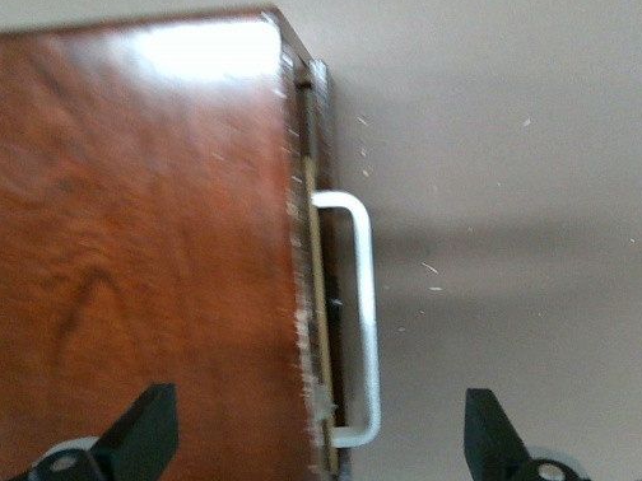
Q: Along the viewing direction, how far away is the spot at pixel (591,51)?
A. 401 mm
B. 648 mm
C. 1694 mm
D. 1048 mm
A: A
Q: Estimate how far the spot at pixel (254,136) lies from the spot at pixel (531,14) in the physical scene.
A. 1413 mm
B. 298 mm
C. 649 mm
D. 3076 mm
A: B
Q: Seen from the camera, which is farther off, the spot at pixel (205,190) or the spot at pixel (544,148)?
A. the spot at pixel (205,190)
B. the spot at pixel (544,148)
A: B
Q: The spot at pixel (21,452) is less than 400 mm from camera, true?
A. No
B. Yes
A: B
